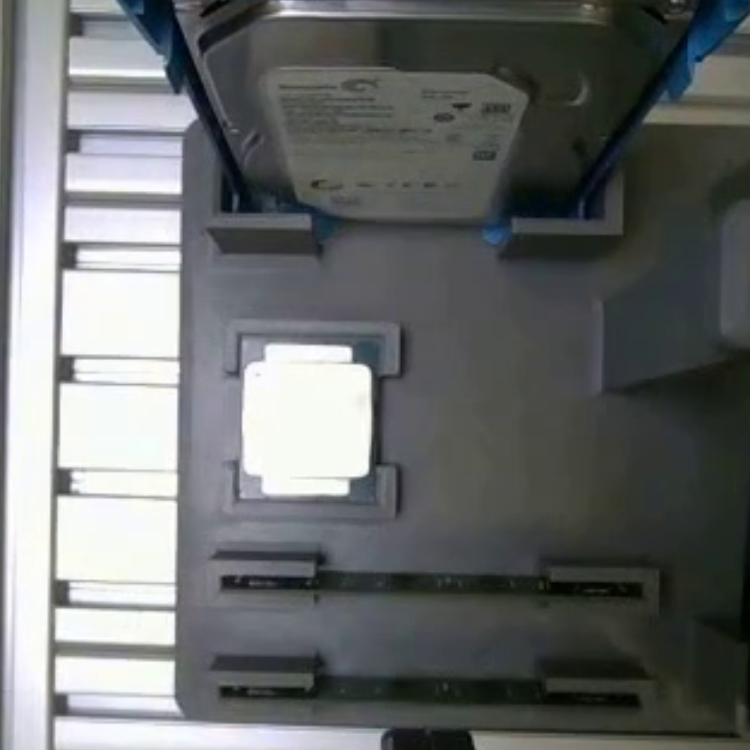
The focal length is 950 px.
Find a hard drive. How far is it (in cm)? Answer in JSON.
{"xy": [418, 116], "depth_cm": 22.1}
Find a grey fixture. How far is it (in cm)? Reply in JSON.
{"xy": [549, 463], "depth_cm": 31.9}
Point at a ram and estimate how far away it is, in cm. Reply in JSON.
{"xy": [430, 681], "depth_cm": 32.2}
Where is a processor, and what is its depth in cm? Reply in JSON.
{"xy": [312, 418], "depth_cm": 30.7}
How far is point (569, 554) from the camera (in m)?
0.32
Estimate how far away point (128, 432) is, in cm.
33.2
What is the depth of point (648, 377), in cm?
26.2
